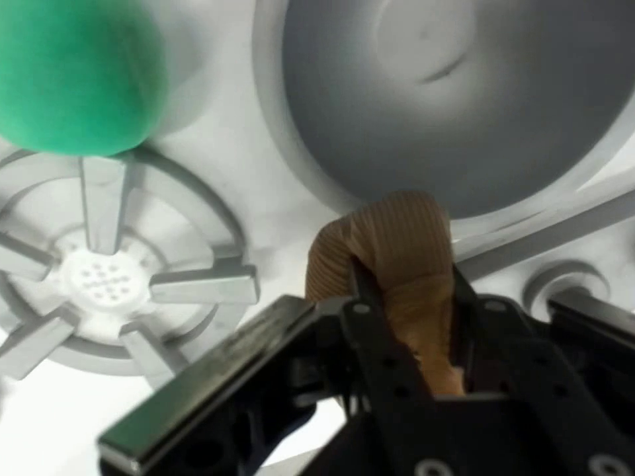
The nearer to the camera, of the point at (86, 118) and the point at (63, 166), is the point at (86, 118).
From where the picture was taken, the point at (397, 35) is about 18 centimetres away.
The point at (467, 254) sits 23 centimetres from the camera.
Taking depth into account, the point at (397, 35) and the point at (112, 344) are 21 centimetres apart.
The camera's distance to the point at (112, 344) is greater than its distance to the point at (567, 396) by 17 centimetres.
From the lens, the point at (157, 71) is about 16 centimetres away.
